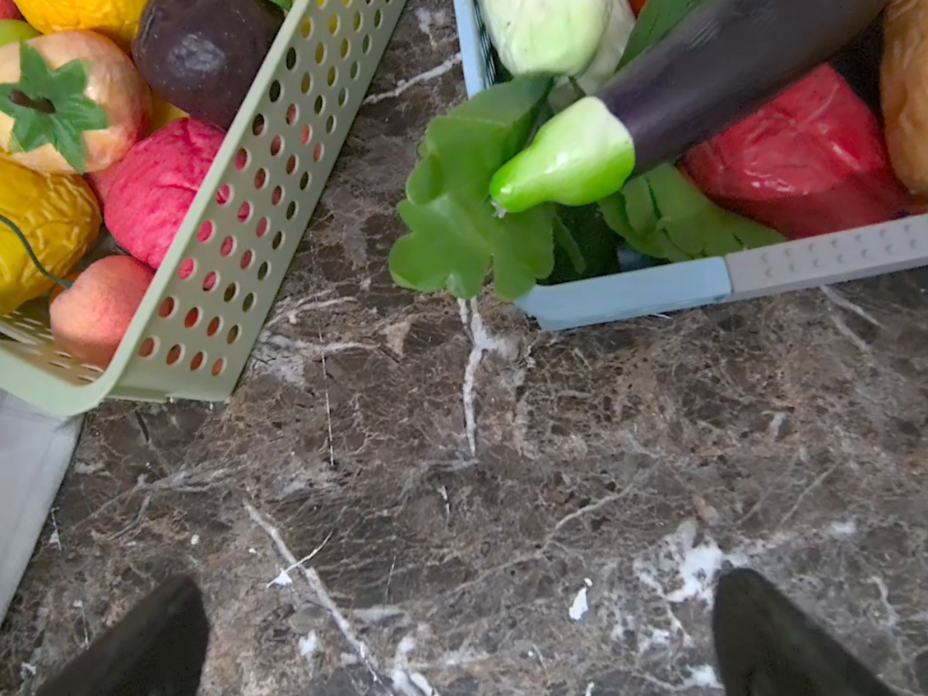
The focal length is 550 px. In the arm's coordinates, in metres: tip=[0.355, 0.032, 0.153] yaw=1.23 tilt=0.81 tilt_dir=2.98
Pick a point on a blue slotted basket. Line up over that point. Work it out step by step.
Blue slotted basket: pixel (871, 248)
Spot straight below the gripper: (521, 532)
Gap right in the picture: about 0.107 m
Gap up in the picture: about 0.075 m
Picture right, in the arm's axes = (cos(yaw), sin(yaw)) = (cos(1.23), sin(1.23)) = (0.334, 0.942)
Picture up, in the arm's axes = (-sin(yaw), cos(yaw)) = (-0.942, 0.334)
Move = gap right * picture right + gap up * picture up = 0.107 * (0.334, 0.942) + 0.075 * (-0.942, 0.334) = (-0.035, 0.126) m
New position = tip + move = (0.355, 0.032) + (-0.035, 0.126) = (0.320, 0.158) m
Length of the move = sqrt((-0.035)^2 + 0.126^2) = 0.131 m
Lined up to begin with (within 0.02 m)? 0.131 >= 0.02, so no
